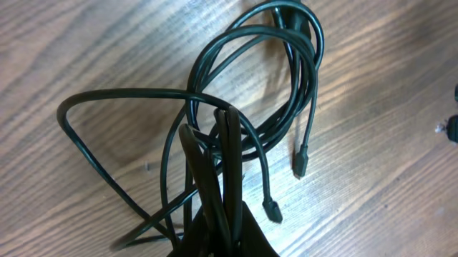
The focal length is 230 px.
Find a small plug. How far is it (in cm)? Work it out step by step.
Position in the image: (301, 158)
Edges: (297, 176), (304, 146)
Size in pixels = sqrt((304 - 297)^2 + (176 - 146)^2) = 31 px
True size ≈ 3.2 cm
Depth = focal length * true size / size in pixels = 230 * 3.2 / 31 = 23.7 cm
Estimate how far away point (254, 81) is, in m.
0.21
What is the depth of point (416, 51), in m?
0.23
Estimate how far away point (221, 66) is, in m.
0.19
